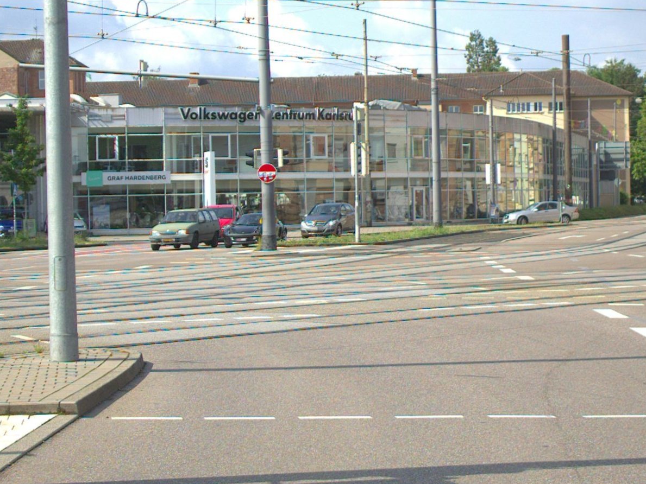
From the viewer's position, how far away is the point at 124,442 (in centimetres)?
1218

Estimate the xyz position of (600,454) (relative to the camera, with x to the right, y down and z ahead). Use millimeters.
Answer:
(1757, 1341, 11803)

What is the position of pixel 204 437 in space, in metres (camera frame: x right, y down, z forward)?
(-0.80, 1.31, 12.56)

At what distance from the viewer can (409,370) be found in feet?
58.2

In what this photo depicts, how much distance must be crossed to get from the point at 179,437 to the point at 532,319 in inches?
470

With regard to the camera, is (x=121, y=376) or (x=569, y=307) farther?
(x=569, y=307)

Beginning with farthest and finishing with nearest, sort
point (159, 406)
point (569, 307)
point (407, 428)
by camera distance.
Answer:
1. point (569, 307)
2. point (159, 406)
3. point (407, 428)

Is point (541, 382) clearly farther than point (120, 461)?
Yes

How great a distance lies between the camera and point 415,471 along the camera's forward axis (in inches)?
432

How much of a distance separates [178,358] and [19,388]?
13.1 feet

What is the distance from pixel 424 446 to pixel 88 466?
232 centimetres

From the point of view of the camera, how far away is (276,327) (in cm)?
2290

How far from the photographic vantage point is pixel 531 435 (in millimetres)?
12840

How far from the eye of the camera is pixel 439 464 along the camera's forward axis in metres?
11.3

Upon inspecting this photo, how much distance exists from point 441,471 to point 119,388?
432 cm

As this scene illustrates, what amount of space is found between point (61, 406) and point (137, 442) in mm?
1400

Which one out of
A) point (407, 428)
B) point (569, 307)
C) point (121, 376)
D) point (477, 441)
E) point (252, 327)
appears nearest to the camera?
point (477, 441)

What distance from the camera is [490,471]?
11044 mm

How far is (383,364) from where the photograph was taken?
1828 centimetres

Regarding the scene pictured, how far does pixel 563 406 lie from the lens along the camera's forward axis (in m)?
14.8

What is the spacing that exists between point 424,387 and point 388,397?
0.84m

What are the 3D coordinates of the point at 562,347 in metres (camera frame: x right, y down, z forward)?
(2.60, 1.14, 20.21)

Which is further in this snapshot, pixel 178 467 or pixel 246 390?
pixel 246 390
